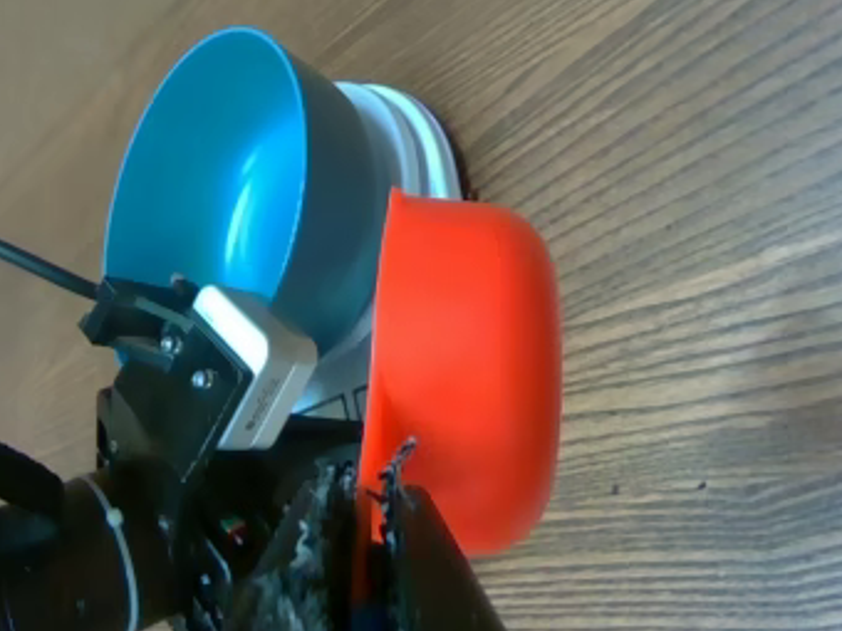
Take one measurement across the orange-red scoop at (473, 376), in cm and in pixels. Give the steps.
Physical size ≈ 2.7 cm
Edge pixels: (372, 368), (559, 384)
Apparent size = √((559 - 372)² + (384 - 368)²) = 188 px
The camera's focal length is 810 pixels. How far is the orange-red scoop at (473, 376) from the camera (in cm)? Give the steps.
Depth = focal length × physical size / apparent size = 810 × 2.7 / 188 = 11.6 cm
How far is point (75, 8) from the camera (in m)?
0.658
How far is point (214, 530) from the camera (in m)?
0.255
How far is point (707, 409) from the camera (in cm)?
27.5
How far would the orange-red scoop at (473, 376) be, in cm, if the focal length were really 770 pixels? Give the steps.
Depth = focal length × physical size / apparent size = 770 × 2.7 / 188 = 11.1 cm
